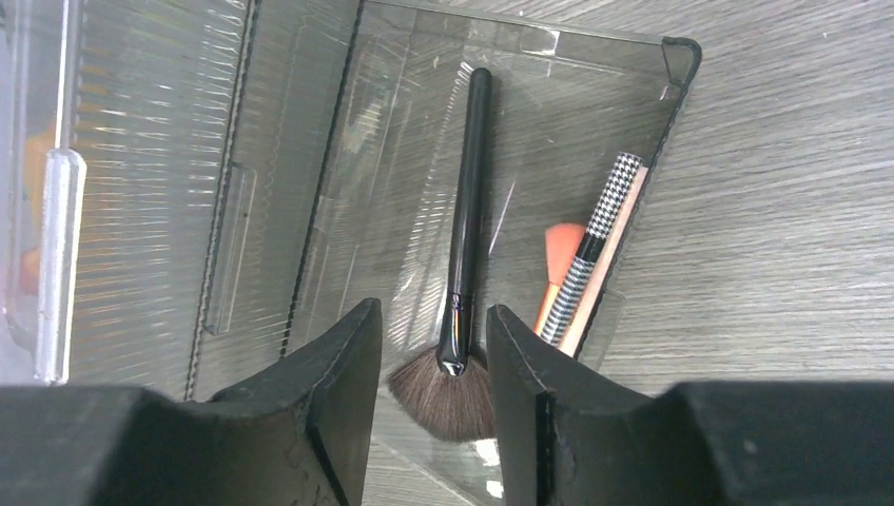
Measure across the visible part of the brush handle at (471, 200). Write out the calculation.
Real span ≈ 15.0 cm
Endpoints: (451, 373), (487, 70)
Span in the image = √((487 − 451)² + (373 − 70)²) = 305 px
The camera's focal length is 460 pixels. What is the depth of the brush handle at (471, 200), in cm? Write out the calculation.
Distance from the camera = focal length × real span / span in the image = 460 × 15.0 / 305 = 22.6 cm
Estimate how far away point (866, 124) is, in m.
0.162
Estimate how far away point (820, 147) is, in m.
0.168
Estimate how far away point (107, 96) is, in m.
0.122
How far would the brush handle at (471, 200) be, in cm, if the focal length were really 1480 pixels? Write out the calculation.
Distance from the camera = focal length × real span / span in the image = 1480 × 15.0 / 305 = 72.8 cm
